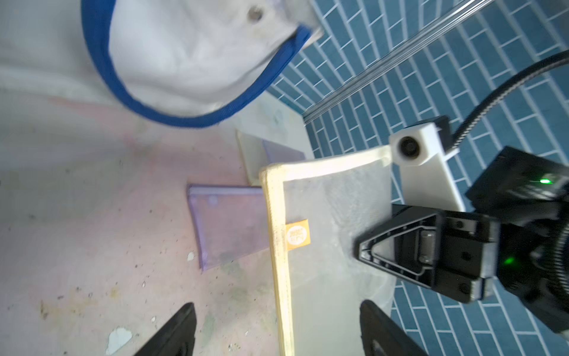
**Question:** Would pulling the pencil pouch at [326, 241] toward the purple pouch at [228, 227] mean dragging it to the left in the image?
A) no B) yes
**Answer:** B

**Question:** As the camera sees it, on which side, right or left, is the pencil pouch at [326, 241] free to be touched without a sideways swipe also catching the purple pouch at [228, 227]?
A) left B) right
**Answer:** B

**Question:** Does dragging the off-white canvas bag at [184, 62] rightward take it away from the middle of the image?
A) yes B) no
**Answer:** B

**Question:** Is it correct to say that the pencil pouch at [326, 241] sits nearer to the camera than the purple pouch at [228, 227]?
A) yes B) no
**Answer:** A

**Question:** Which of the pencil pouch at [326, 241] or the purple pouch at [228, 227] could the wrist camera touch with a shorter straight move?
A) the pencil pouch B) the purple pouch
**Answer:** A

